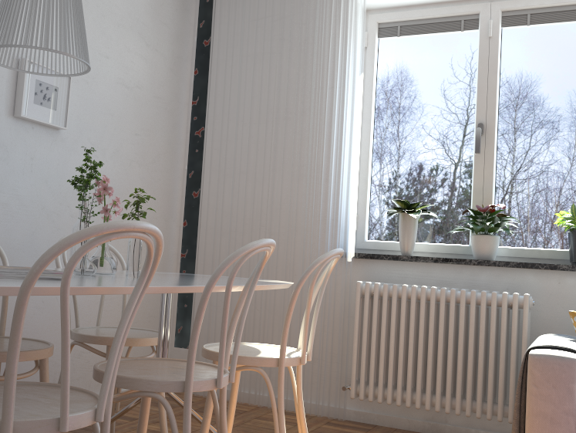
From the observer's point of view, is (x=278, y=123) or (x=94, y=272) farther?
(x=278, y=123)

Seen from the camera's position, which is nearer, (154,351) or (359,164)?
(154,351)

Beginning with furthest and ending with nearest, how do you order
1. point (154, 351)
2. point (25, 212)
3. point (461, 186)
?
point (461, 186) > point (25, 212) > point (154, 351)

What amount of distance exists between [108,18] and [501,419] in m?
2.89

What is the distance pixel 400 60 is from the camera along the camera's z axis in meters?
4.19

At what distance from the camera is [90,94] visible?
3.58 m

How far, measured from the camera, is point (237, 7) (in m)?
4.28

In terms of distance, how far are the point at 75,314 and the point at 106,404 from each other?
1.45 meters

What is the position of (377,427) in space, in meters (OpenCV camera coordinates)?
(0.48, 1.14, 3.74)

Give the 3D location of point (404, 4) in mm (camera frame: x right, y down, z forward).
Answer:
(699, -1276, 4143)

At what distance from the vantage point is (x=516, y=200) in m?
3.86

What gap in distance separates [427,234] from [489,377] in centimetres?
96

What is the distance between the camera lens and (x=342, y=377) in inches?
150

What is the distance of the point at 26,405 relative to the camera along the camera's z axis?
4.75 feet

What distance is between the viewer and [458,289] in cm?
357

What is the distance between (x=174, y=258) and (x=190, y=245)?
0.13 m

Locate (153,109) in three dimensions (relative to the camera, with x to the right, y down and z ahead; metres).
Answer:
(-0.81, -0.65, 4.11)

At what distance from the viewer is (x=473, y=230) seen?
3645 mm

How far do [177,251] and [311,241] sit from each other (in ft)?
3.18

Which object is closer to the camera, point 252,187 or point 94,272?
point 94,272

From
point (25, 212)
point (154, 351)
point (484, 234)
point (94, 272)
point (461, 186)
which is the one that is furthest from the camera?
point (461, 186)

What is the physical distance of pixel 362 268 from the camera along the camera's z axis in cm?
391

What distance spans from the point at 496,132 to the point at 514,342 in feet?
4.02
